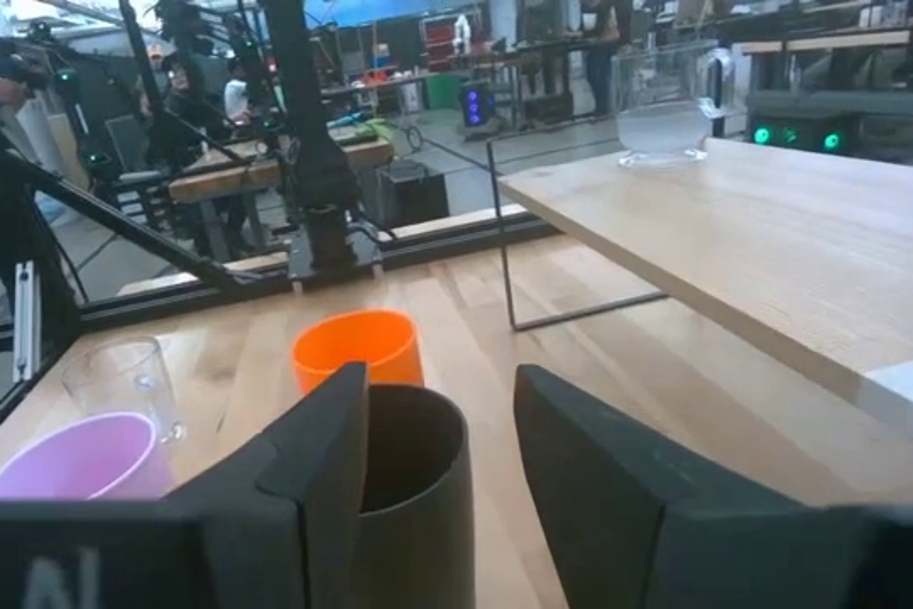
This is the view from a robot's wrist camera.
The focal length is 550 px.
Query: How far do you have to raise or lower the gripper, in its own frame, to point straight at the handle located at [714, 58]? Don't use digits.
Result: eighty-four millimetres up
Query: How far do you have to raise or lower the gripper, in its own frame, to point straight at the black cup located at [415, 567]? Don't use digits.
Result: eighty-eight millimetres down
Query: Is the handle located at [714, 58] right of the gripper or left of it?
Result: right
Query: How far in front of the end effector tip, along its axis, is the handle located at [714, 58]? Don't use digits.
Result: three hundred twenty-four millimetres
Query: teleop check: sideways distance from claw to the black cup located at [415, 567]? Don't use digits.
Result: five millimetres left
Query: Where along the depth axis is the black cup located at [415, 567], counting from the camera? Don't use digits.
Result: one hundred seventy-nine millimetres
